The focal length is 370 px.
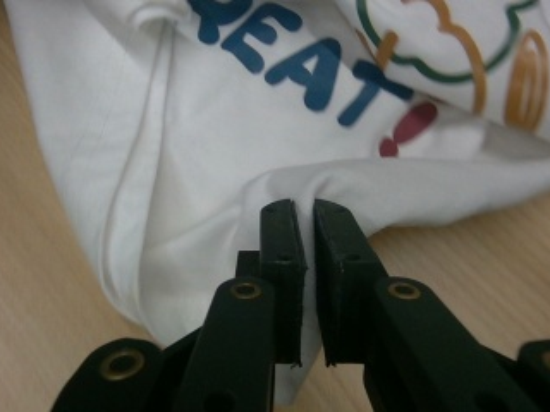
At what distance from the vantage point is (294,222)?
0.314ft

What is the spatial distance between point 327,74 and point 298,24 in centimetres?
2.8

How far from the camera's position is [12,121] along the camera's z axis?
155 mm

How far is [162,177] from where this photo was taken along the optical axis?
0.139 m

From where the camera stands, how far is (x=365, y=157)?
15.2cm

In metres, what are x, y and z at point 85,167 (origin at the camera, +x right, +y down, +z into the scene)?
(-0.068, -0.014, 0.132)

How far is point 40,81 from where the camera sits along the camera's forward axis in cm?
14.7

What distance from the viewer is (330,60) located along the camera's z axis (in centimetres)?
16.3

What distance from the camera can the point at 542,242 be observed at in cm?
15.1

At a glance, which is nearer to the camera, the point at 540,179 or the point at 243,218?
the point at 243,218

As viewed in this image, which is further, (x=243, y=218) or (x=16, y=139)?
(x=16, y=139)

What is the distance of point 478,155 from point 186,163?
120 mm

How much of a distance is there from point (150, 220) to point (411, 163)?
0.095 m

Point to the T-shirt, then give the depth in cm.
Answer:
[232,146], 14.7 cm

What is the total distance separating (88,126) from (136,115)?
18 mm

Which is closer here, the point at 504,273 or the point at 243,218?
the point at 243,218

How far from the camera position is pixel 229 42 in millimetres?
164

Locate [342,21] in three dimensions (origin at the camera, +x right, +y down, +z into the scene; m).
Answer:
(0.030, -0.082, 0.166)
